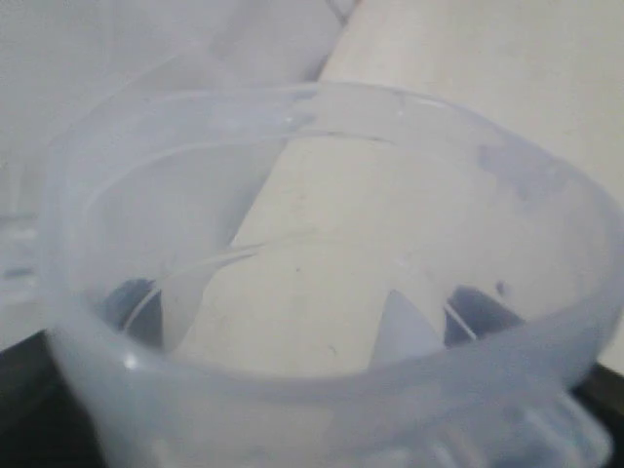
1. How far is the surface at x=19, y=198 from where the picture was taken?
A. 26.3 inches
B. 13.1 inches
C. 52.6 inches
B
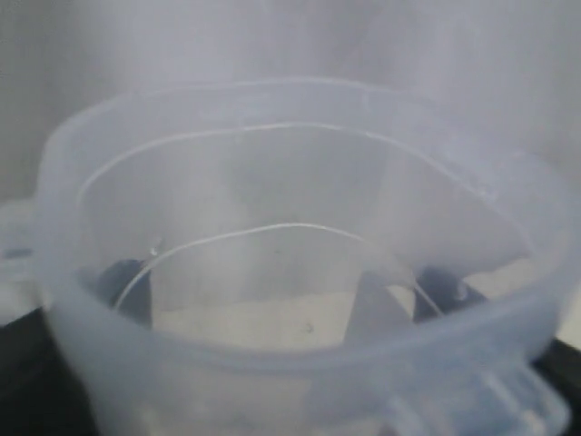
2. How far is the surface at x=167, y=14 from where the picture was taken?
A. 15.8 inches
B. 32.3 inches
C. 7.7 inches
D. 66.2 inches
C
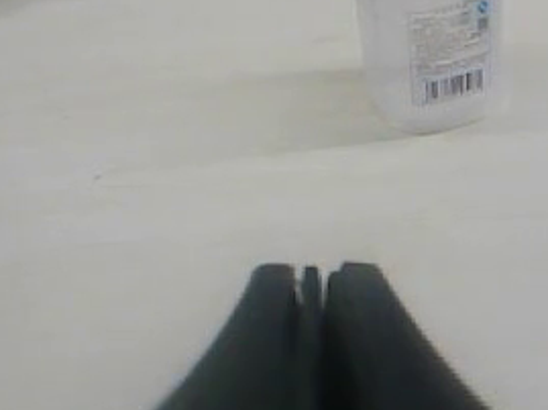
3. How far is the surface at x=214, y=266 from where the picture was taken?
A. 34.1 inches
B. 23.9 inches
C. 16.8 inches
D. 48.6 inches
C
